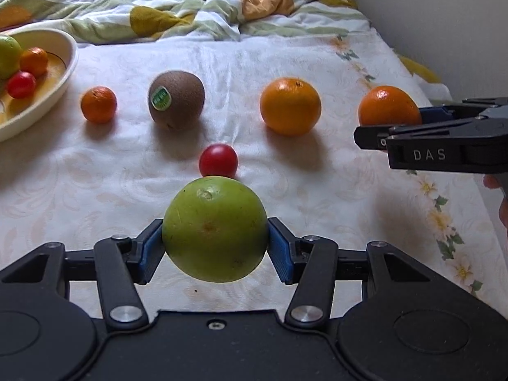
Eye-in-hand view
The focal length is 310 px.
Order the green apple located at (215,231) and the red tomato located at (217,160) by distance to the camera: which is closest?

green apple

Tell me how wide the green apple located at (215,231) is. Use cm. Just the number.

4.5

